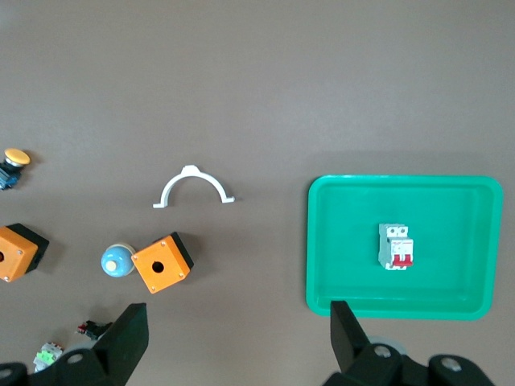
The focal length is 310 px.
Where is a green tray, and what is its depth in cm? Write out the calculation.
Position in the image: (451, 212)
Endpoints: (308, 244), (497, 248)
Size in pixels = sqrt((497 - 308)^2 + (248 - 244)^2) = 189 px
True size: about 32.4 cm
Depth = focal length * true size / size in pixels = 310 * 32.4 / 189 = 53.1 cm
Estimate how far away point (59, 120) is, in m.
0.584
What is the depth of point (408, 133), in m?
0.547
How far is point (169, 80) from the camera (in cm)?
56.1
